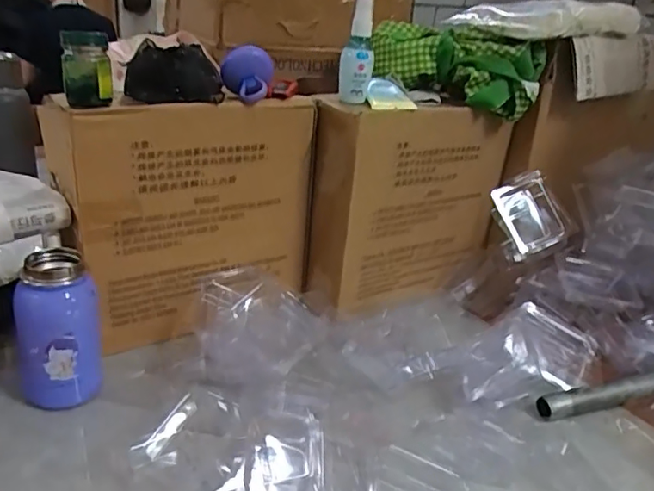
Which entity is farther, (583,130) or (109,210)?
(583,130)

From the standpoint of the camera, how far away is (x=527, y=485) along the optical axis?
1.661ft

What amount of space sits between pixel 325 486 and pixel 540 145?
552 millimetres

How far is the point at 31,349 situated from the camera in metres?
0.485

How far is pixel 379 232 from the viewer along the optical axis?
0.717 metres

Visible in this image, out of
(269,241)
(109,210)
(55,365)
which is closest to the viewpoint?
(55,365)

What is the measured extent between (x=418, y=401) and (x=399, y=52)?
0.454 m

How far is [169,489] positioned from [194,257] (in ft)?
0.881

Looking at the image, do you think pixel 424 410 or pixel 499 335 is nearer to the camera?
pixel 424 410

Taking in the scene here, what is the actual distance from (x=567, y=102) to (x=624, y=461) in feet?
1.486

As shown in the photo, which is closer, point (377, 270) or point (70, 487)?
point (70, 487)

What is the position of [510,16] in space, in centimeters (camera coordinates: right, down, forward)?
(22.5, -28.0, 69.2)

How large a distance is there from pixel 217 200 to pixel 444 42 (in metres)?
0.373

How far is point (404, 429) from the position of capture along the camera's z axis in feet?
1.780

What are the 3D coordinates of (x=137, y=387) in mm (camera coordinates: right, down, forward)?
(-199, 149, 569)

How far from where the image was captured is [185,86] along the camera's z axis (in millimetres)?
583

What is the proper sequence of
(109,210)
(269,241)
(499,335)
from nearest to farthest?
(109,210) < (499,335) < (269,241)

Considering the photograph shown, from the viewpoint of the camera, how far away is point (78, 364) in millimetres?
505

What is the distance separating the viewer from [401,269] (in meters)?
0.775

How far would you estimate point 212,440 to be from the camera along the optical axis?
50.7 centimetres

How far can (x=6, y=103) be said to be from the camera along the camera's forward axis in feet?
2.861

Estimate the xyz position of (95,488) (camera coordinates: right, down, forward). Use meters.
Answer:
(-0.191, 0.201, 0.447)

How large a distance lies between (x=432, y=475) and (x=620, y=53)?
61.0 centimetres
